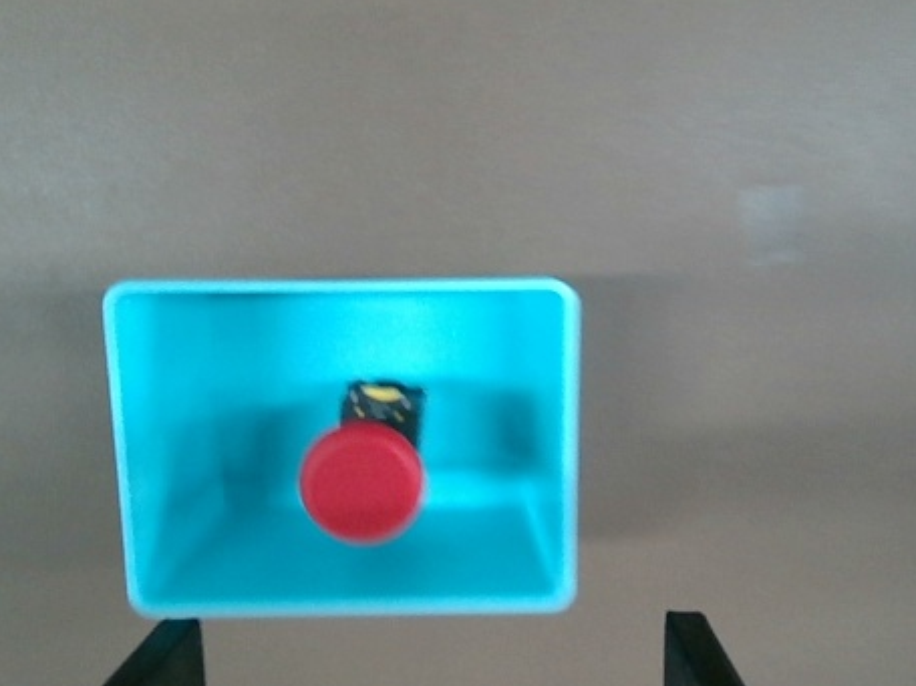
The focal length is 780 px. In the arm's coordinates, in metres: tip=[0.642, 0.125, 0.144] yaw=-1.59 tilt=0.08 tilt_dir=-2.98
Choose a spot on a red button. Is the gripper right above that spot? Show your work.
Red button: pixel (363, 471)
Going straight down, the gripper lands at: (456, 432)
Gap right in the picture ≈ -0.026 m
Gap up in the picture ≈ 0.011 m, after correcting for the viewing angle (in raw pixels, the point is below the landing spot)
Picture right, in the arm's axes = (cos(yaw), sin(yaw)) = (cos(-1.59), sin(-1.59)) = (-0.019, -1.000)
Picture up, in the arm's axes = (-sin(yaw), cos(yaw)) = (1.000, -0.019)
Move = gap right × picture right + gap up × picture up = -0.026 × (-0.019, -1.000) + 0.011 × (1.000, -0.019) = (0.011, 0.026) m
Goal = tip + move = (0.642, 0.125) + (0.011, 0.026) = (0.653, 0.151) m
Distance to move = √(0.011² + 0.026²) = 0.028 m
Lined up (within 0.02 m)? 0.028 ≥ 0.02, so no
